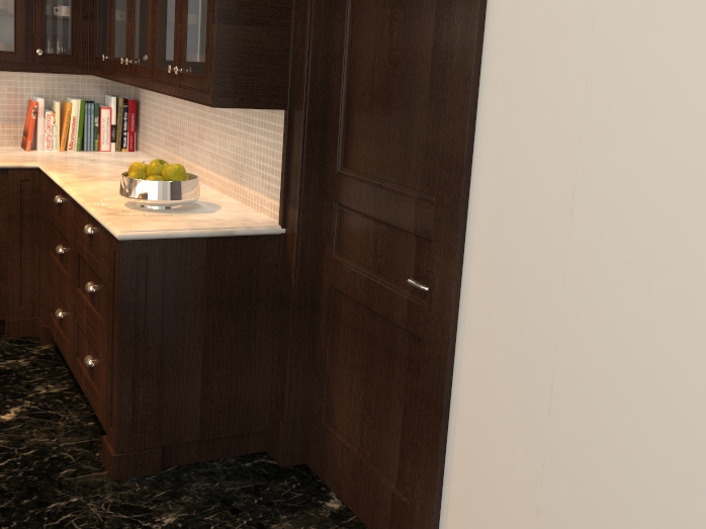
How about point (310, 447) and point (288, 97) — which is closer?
point (288, 97)

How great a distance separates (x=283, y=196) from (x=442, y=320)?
108cm

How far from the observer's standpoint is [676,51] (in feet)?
5.48

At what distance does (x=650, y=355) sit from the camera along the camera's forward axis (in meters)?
1.78

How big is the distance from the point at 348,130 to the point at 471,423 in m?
1.17

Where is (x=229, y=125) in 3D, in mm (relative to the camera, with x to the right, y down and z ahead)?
(-533, -596, 3815)

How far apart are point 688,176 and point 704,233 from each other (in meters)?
0.11

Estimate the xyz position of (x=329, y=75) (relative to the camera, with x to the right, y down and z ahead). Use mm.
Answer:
(-84, -670, 3129)

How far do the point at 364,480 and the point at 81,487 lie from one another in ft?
3.29

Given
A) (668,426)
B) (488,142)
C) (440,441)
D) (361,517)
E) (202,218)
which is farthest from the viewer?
(202,218)

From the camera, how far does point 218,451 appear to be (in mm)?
3463

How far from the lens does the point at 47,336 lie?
14.9 ft

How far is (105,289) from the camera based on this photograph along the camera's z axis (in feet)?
10.9

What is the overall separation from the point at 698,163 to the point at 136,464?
7.70 feet

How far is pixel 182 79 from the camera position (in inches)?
133

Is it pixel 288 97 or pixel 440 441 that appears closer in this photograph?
pixel 440 441

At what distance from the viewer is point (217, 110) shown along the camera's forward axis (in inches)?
155

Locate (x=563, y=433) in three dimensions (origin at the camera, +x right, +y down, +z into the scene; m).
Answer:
(0.47, 0.38, 2.02)

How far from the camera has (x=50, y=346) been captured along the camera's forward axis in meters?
4.54

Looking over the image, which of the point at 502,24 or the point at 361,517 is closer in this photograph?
the point at 502,24

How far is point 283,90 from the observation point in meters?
3.22

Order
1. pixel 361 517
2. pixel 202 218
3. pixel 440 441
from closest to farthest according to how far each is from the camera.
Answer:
1. pixel 440 441
2. pixel 361 517
3. pixel 202 218

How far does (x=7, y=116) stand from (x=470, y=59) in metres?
3.52
